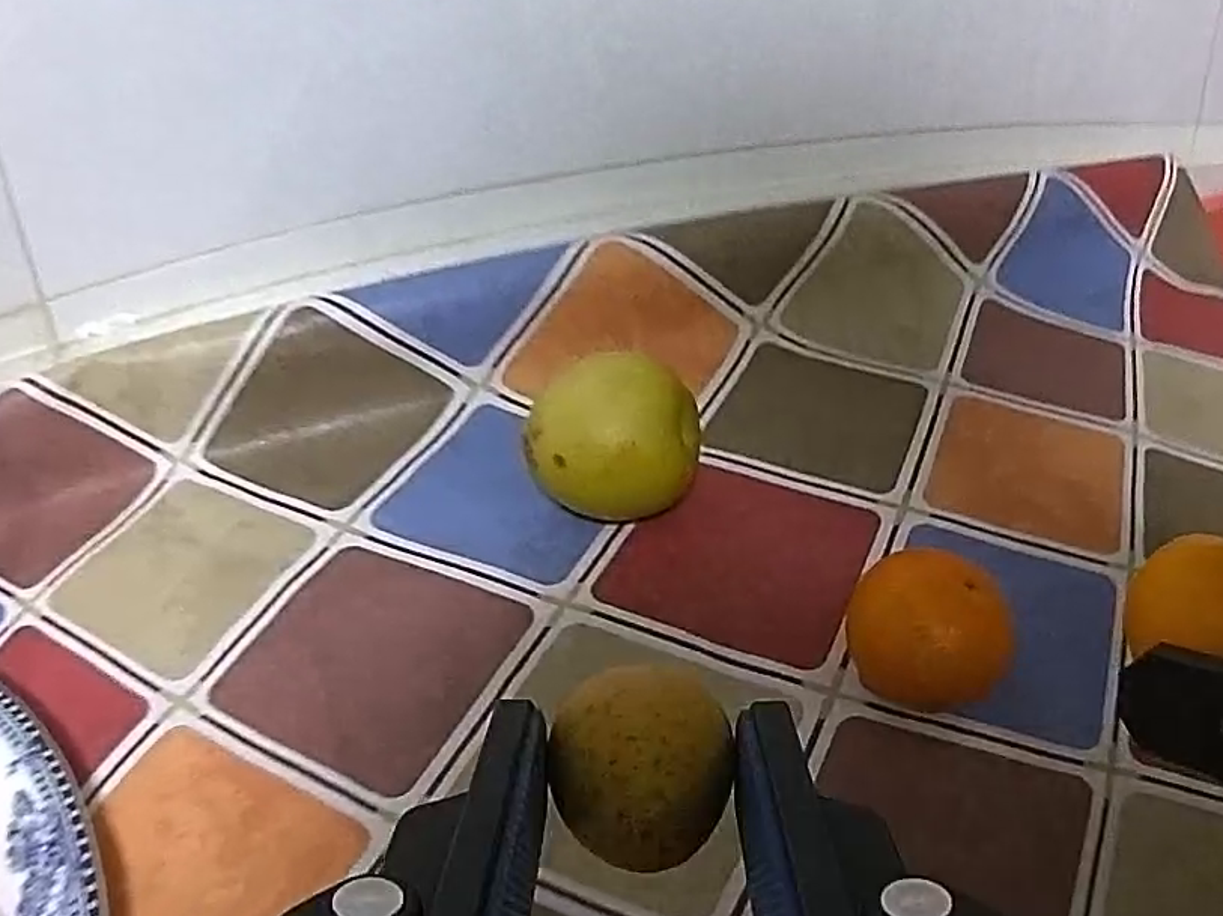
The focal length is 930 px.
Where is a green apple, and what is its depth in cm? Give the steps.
Location: (617, 436)
Edges: (524, 437), (701, 437)
Size in the image = 701 - 524 = 177 px
Physical size ≈ 5.0 cm
Distance = focal length * physical size / size in the image = 930 * 5.0 / 177 = 26.3 cm
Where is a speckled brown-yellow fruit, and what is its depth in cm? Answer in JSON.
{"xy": [644, 767], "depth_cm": 11.0}
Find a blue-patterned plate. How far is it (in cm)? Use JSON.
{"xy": [42, 797], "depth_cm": 18.1}
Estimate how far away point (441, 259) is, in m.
0.309
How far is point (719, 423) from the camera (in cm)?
31.0
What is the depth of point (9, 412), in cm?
25.6
